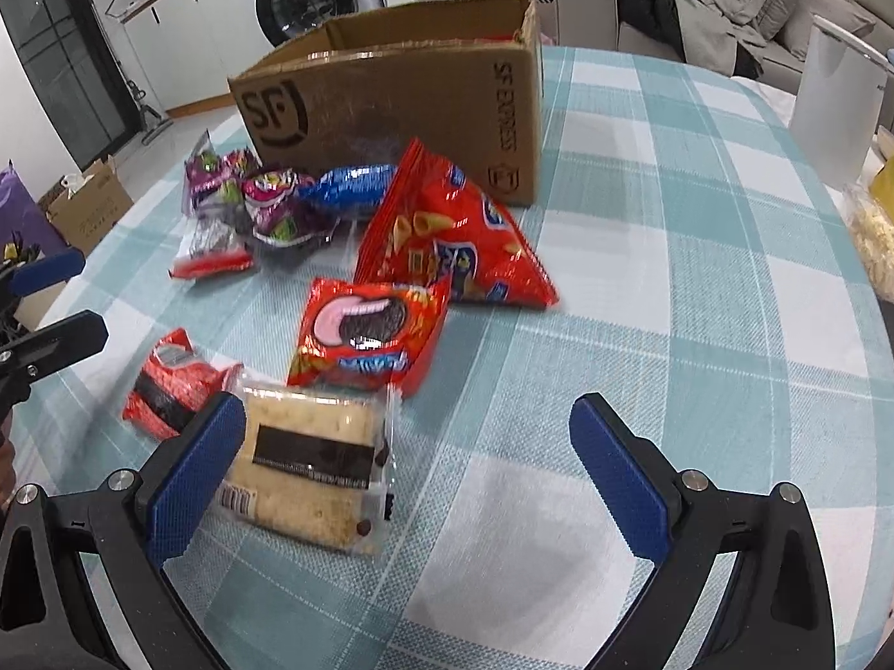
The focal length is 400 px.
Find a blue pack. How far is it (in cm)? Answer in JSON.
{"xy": [354, 184], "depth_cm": 24.2}
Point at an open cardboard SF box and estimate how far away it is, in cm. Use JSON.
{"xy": [409, 100], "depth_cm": 23.3}
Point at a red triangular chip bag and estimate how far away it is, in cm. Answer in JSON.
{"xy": [454, 242], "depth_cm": 20.1}
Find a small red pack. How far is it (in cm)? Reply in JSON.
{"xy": [171, 389], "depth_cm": 18.8}
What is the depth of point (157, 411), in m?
0.183
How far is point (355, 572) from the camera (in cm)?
14.3
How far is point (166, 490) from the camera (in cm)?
6.2
